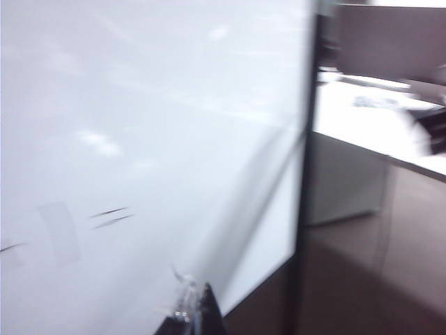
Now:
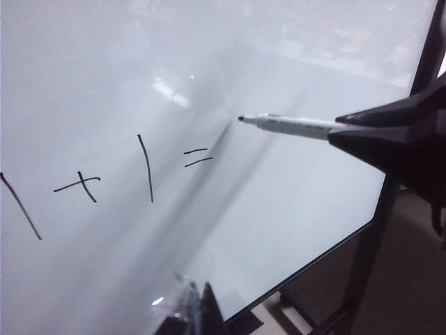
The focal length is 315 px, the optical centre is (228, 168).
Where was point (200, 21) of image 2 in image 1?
[113, 104]
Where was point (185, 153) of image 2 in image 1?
[105, 212]
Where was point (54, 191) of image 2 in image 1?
out of view
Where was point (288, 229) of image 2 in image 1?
[213, 271]
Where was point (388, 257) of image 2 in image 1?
[321, 287]
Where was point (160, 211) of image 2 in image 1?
[84, 267]
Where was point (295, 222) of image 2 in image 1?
[219, 264]
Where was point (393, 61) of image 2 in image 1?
[284, 121]
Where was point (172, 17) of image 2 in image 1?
[87, 103]
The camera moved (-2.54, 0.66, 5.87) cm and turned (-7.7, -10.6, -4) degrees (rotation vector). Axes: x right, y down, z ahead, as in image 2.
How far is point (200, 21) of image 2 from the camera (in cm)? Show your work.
Match in image 1: (113, 104)
Lens distortion: small
Corrected for the turn = (113, 104) rotated by (7.7, 10.6, 4) degrees = (179, 57)
Disparity in y = 57 - 21 = 36 px
Pixels from centre = 57 - 168 = -111 px
Depth = (focal length * move down - pixels from centre * move ahead) / disparity = (315 * 0.66 - (-111) * 5.87) / 36 = (207.9 - (-651.57)) / 36 = 859.47 / 36 = 23.9 cm
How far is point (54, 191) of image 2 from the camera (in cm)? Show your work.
Match in image 1: out of view, so can't triangulate
Depth ≈ 23.9 cm
